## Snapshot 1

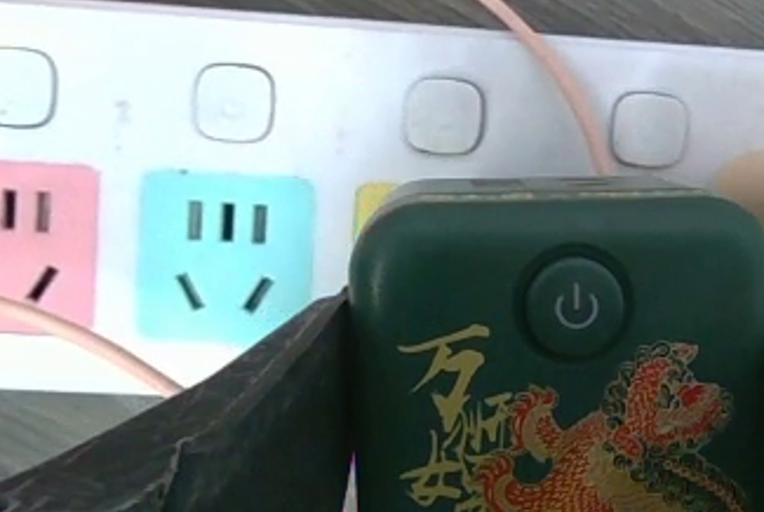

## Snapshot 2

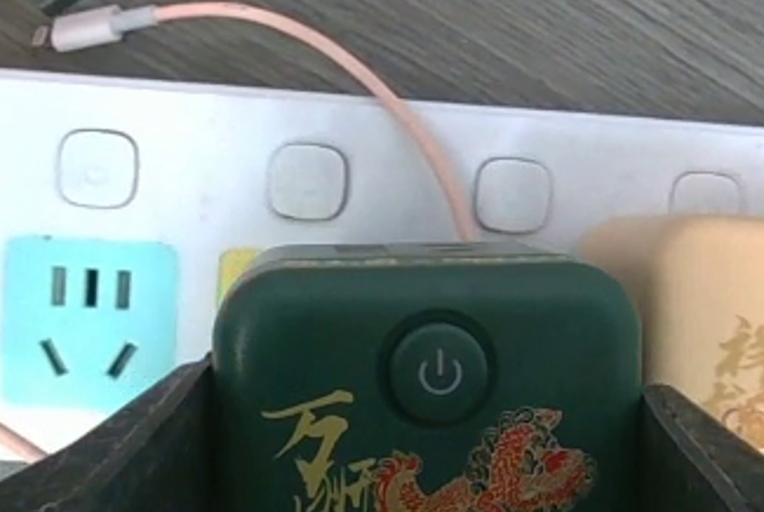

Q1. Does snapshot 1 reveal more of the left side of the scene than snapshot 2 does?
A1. Yes.

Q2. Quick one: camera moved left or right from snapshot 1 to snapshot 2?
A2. Right.

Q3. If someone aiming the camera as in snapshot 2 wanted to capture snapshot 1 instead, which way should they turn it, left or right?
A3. Left.

